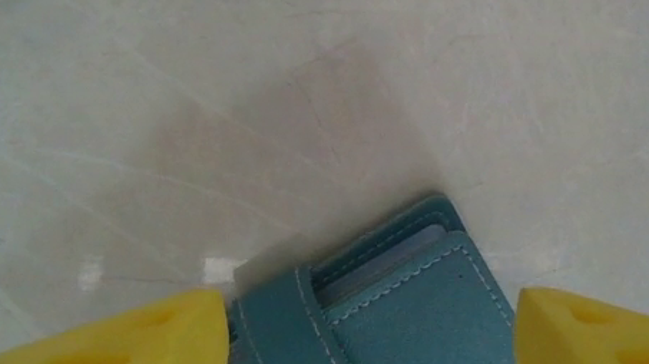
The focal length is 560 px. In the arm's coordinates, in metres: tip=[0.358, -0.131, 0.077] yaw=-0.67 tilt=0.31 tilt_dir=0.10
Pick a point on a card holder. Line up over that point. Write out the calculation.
Card holder: at (396, 347)
Where the gripper would land: (320, 189)
Gap right in the picture ≈ 0.014 m
Gap up in the picture ≈ -0.036 m
Picture right, in the arm's axes = (cos(yaw), sin(yaw)) = (cos(-0.67), sin(-0.67)) = (0.784, -0.621)
Picture up, in the arm's axes = (-sin(yaw), cos(yaw)) = (0.621, 0.784)
Move = gap right * picture right + gap up * picture up = 0.014 * (0.784, -0.621) + (-0.036) * (0.621, 0.784) = (-0.011, -0.037) m
Goal = tip + move = (0.358, -0.131) + (-0.011, -0.037) = (0.347, -0.168) m
Length of the move = sqrt((-0.011)^2 + (-0.037)^2) = 0.039 m
Lined up before the move (within 0.02 m)? 0.039 >= 0.02, so no
